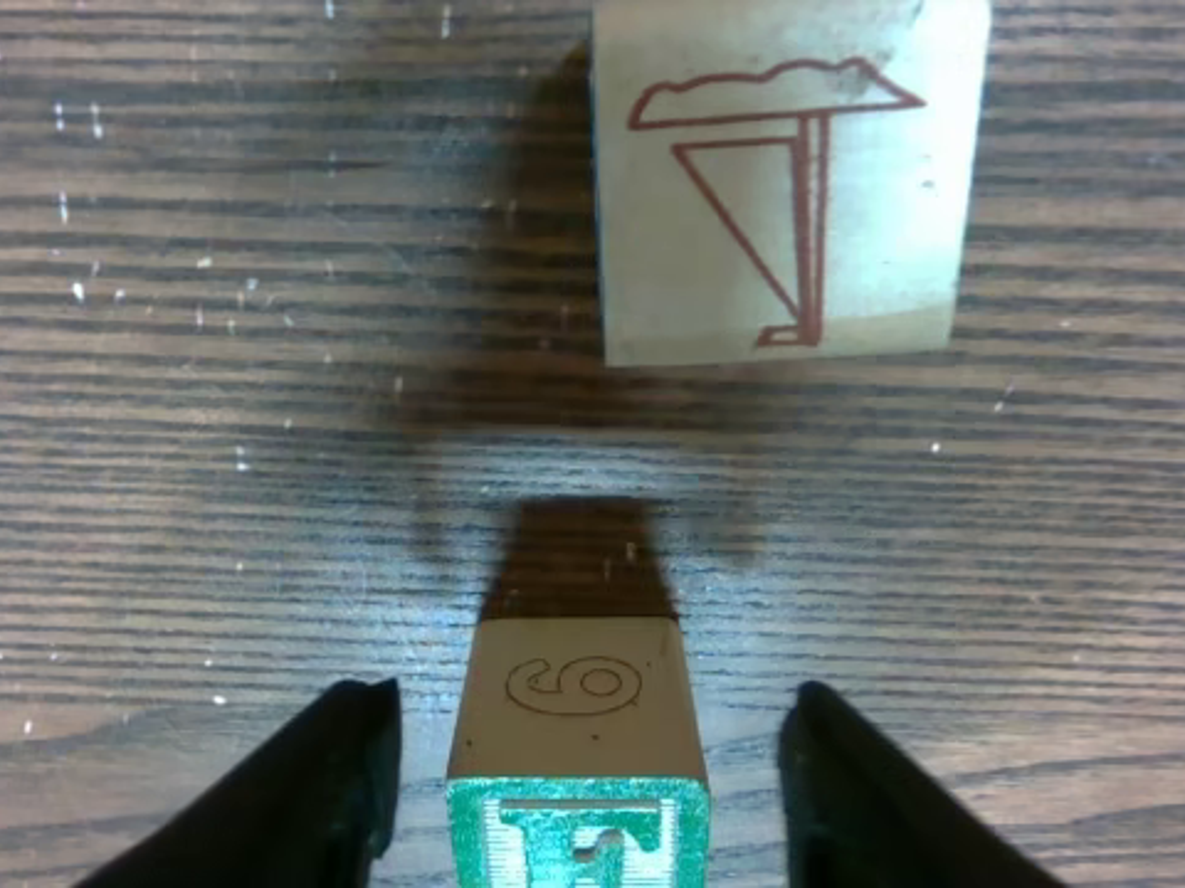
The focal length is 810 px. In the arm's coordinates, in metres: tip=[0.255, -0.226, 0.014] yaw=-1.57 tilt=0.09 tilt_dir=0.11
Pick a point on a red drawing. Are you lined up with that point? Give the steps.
Red drawing: pixel (810, 90)
Going straight down, the gripper lands at: (554, 728)
Gap right in the picture ≈ 0.020 m
Gap up in the picture ≈ 0.070 m
Picture right, in the arm's axes = (cos(yaw), sin(yaw)) = (cos(-1.57), sin(-1.57)) = (0.001, -1.000)
Picture up, in the arm's axes = (-sin(yaw), cos(yaw)) = (1.000, 0.001)
Move = gap right · picture right + gap up · picture up = 0.020 · (0.001, -1.000) + 0.070 · (1.000, 0.001) = (0.070, -0.020) m
Target = tip + move = (0.255, -0.226) + (0.070, -0.020) = (0.325, -0.246) m
Length of the move = √(0.070² + (-0.020)²) = 0.073 m
Lined up (within 0.02 m)? 0.073 ≥ 0.02, so no
